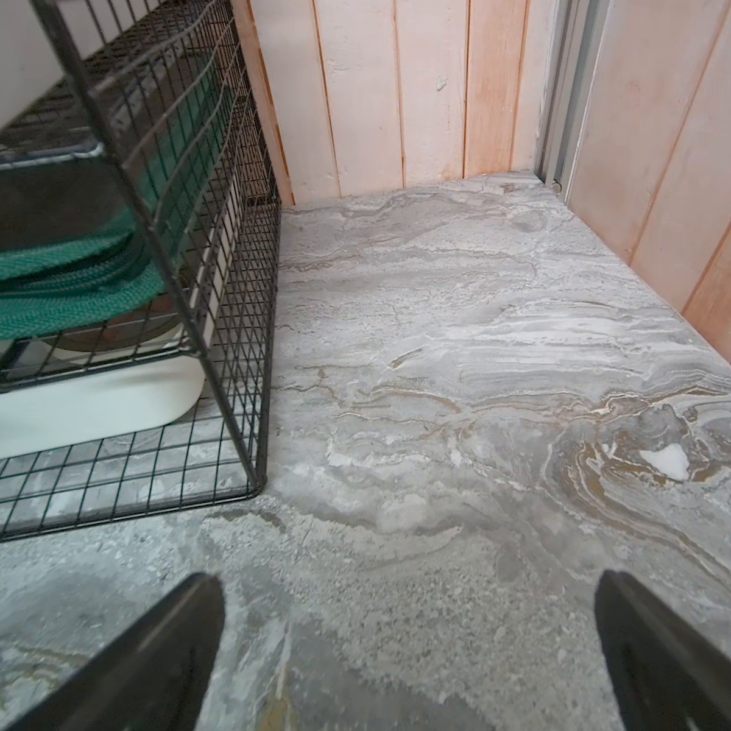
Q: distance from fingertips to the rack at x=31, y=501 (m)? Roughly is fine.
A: 0.22
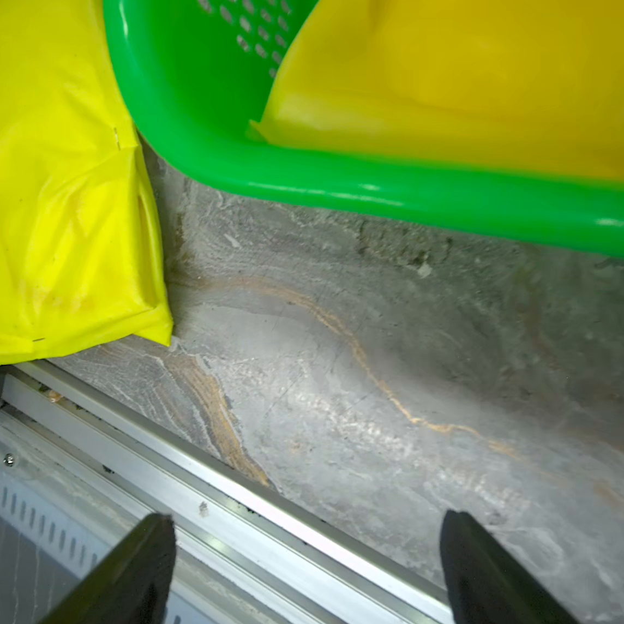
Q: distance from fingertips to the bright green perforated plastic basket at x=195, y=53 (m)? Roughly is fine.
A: 0.16
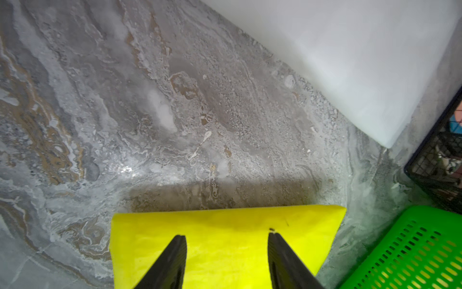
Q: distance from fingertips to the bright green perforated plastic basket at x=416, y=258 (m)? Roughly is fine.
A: 0.27
